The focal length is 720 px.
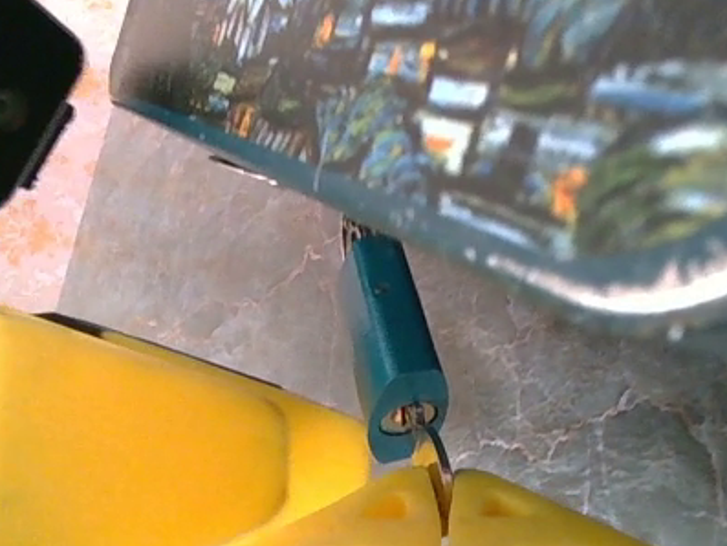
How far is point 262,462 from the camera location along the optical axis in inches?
3.60

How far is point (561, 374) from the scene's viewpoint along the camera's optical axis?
0.131 meters

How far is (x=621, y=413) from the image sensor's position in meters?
0.118

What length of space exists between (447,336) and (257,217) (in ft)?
0.445

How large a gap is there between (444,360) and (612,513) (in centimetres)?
5.6

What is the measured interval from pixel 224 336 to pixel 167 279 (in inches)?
3.69

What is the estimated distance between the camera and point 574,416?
0.127m

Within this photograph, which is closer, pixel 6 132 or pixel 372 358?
pixel 372 358

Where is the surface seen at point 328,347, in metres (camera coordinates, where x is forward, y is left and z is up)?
(0.211, 0.010, -0.021)

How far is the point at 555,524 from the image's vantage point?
0.075 metres

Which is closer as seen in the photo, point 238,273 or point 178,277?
point 238,273

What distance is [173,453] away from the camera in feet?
0.283

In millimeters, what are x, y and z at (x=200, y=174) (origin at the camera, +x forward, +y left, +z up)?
(357, 78, 48)

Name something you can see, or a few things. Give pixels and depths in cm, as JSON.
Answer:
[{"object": "padlock", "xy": [392, 336], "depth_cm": 10.1}, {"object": "key", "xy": [436, 464], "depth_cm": 9.3}]

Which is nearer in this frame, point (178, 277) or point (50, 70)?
point (50, 70)

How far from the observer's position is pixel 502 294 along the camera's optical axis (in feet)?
0.491

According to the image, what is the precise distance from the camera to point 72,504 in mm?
80
